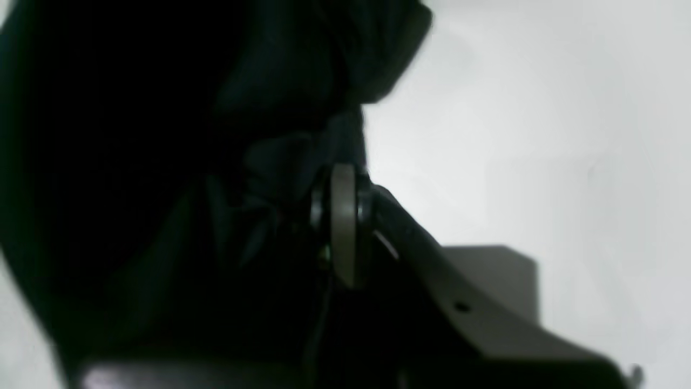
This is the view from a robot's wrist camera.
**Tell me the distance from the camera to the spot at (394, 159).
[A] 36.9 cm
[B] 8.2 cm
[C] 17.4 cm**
[C] 17.4 cm

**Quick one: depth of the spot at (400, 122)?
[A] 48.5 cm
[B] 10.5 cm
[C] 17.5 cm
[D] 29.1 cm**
[C] 17.5 cm

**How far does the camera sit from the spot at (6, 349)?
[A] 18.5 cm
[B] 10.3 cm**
[A] 18.5 cm

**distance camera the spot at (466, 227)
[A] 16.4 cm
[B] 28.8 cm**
[A] 16.4 cm

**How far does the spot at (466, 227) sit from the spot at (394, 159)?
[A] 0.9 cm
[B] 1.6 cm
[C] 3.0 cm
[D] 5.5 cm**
[D] 5.5 cm

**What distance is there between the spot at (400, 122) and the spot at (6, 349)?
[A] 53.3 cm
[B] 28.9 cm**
[B] 28.9 cm

